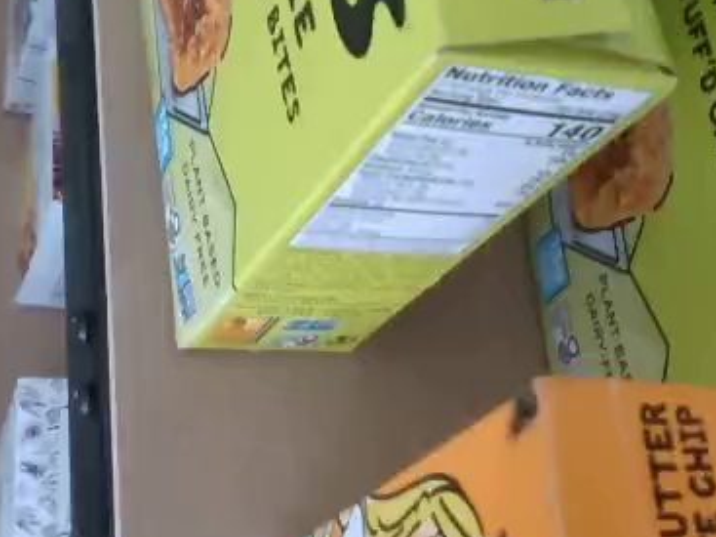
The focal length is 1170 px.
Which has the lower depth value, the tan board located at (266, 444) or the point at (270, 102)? the point at (270, 102)
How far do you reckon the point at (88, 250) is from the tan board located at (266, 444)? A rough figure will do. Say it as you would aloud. seventy-six millimetres
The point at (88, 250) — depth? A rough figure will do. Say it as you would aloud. three hundred thirty millimetres
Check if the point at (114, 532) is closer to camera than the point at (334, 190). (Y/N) N
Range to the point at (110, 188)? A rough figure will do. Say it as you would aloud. three hundred fifteen millimetres
